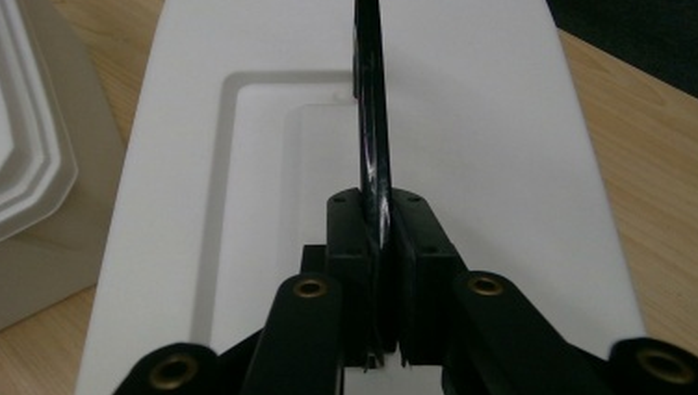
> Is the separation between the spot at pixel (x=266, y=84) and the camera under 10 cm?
no
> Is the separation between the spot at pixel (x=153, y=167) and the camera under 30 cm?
yes
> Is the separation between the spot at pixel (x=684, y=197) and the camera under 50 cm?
yes
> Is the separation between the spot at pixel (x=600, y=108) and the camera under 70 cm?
yes
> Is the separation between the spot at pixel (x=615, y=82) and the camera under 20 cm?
no
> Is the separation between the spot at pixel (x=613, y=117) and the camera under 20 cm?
no
